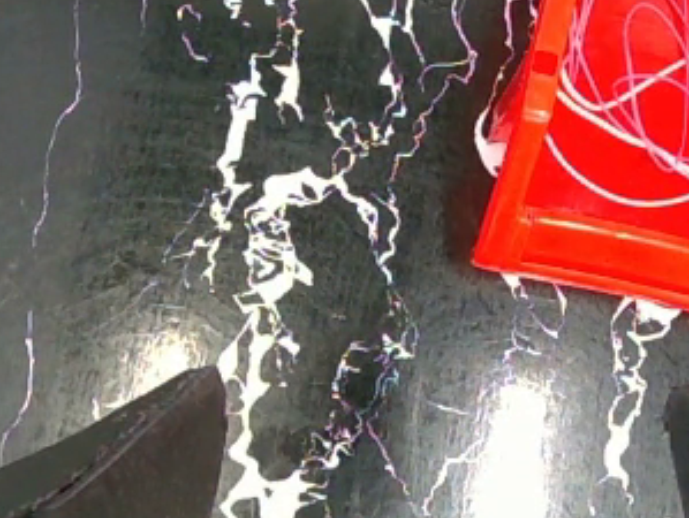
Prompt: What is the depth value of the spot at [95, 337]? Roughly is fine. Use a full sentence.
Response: The distance from the camera to the spot at [95, 337] comes out to 33 cm.

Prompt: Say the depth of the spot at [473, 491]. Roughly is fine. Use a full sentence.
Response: The spot at [473, 491] appears at a camera distance of 32 cm.

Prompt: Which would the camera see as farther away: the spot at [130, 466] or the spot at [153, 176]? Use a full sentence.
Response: Checking the spot at [130, 466] against the spot at [153, 176], the farther from the camera turns out to be the spot at [153, 176].

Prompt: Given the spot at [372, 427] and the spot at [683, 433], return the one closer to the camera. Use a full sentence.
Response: Weighing the spot at [372, 427] against the spot at [683, 433] for camera distance, the nearer is the spot at [683, 433].

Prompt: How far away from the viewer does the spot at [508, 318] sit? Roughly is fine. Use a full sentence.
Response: The z-distance from the camera to the spot at [508, 318] is 33 cm.

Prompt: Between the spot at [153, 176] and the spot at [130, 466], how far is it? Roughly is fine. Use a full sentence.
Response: The estimated distance from the spot at [153, 176] to the spot at [130, 466] is 24 cm.

